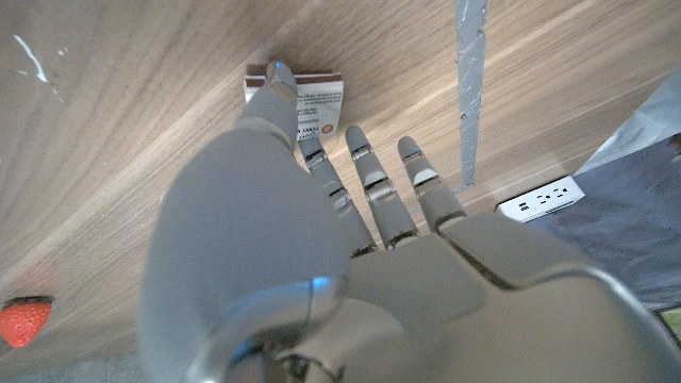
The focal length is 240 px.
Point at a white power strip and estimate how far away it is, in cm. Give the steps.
Location: (559, 193)
Edge pixels: (535, 190), (545, 214)
Apparent size = √((545 - 535)² + (214 - 190)²) = 26 px
Real size ≈ 5.1 cm
Distance from the camera = focal length × real size / apparent size = 240 × 5.1 / 26 = 47.1 cm
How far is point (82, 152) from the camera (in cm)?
14.6
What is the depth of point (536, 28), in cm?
16.3
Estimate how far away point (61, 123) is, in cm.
12.8
